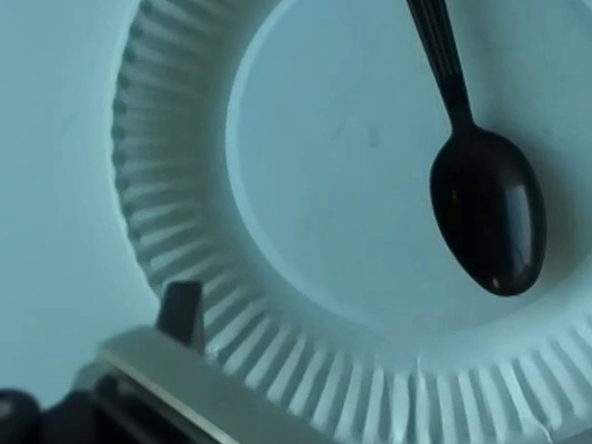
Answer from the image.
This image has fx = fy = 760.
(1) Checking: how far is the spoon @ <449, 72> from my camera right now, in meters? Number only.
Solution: 0.259
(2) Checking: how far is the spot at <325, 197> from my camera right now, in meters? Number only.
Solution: 0.278
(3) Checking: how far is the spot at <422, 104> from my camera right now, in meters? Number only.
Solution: 0.271
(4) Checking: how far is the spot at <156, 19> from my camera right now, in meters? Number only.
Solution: 0.263
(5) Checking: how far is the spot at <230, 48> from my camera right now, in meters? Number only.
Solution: 0.274
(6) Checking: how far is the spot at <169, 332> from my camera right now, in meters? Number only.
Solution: 0.134
